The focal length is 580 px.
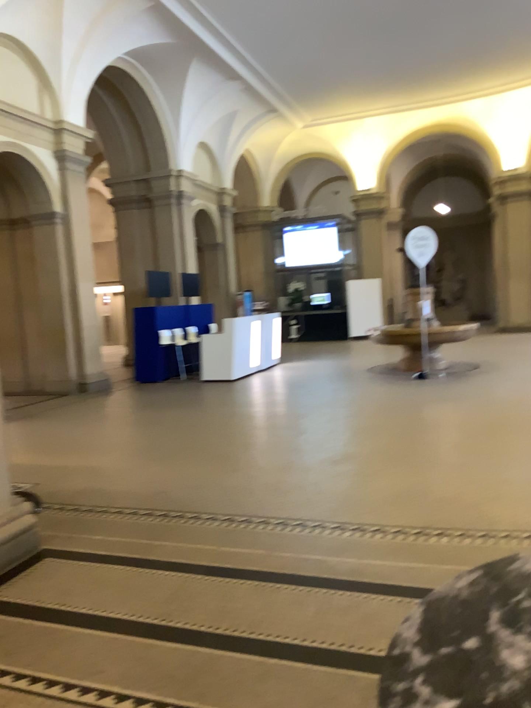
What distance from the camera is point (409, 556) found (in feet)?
10.3

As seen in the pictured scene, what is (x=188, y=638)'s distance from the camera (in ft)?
8.22

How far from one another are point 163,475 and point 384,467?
1813 mm

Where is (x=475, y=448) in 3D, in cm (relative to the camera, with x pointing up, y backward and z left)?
(-86, -495, -179)

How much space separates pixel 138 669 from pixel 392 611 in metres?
1.12

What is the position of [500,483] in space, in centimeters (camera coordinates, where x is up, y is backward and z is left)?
(-97, -411, -167)

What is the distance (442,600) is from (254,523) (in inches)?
130

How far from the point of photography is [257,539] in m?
3.53

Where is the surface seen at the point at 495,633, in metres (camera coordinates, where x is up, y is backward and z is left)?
(-0.27, -0.55, -0.22)

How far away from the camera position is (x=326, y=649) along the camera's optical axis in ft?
7.74

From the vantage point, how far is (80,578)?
3.16 metres

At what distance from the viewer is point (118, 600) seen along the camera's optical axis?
2.88m

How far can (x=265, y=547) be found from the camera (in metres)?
3.41

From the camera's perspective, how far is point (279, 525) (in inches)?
147

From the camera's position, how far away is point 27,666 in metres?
2.38
